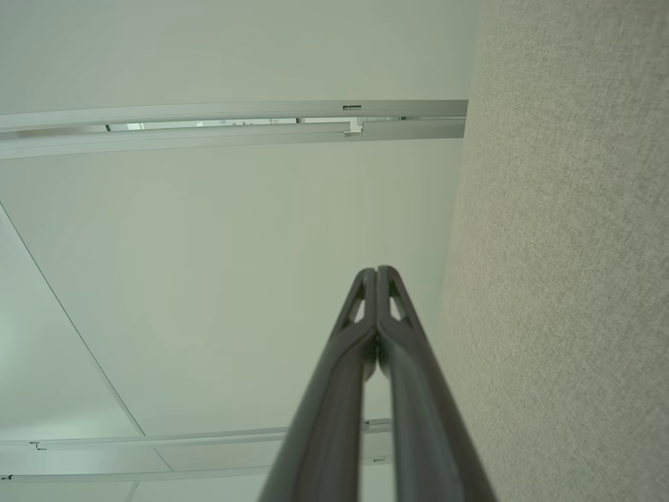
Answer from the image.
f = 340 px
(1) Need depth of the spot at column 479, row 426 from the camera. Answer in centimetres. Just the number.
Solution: 32.5
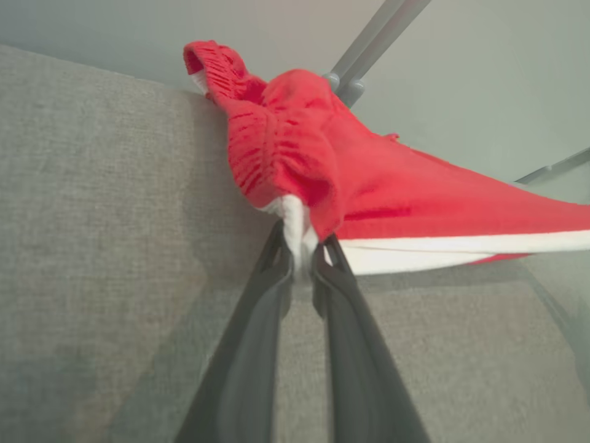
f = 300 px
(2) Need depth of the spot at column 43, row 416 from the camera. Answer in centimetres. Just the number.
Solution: 8.4
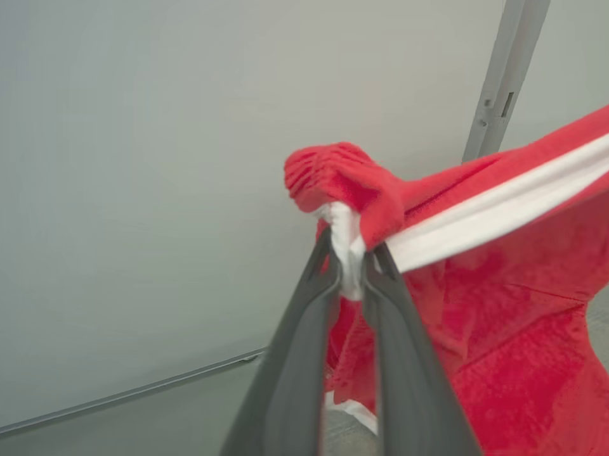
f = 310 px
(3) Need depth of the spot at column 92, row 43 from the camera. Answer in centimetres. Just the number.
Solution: 23.5
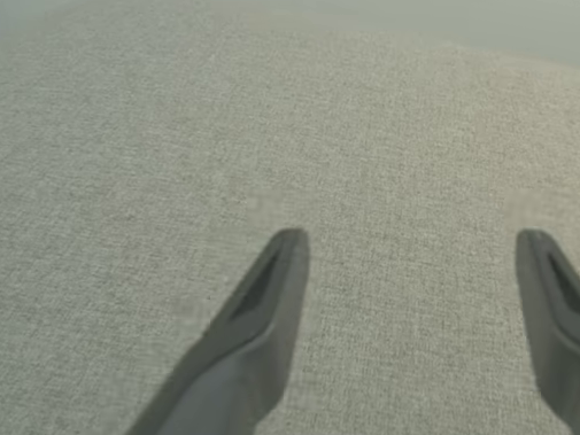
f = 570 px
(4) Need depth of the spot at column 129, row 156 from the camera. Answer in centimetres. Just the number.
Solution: 28.0
